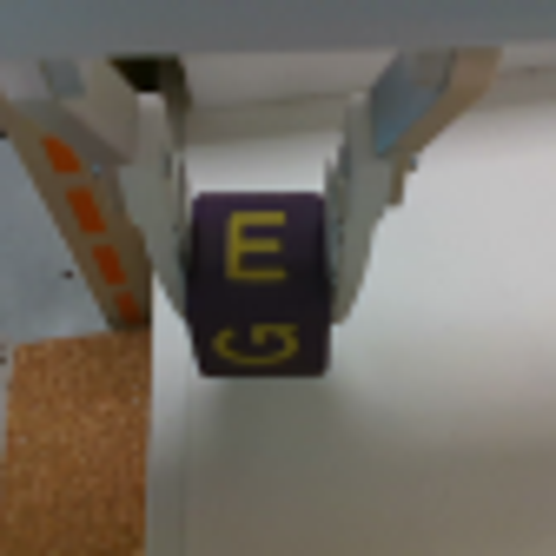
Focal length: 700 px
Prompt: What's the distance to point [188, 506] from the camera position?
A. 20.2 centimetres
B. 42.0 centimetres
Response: A

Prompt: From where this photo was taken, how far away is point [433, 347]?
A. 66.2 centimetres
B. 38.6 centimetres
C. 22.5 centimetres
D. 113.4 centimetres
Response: C

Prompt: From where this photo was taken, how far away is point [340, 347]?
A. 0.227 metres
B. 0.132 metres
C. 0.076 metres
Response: A

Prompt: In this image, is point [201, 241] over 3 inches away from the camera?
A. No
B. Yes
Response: B

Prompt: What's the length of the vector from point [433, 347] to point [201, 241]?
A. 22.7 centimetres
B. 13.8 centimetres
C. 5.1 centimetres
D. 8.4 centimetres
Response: D

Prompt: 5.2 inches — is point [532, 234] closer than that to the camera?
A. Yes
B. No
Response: B

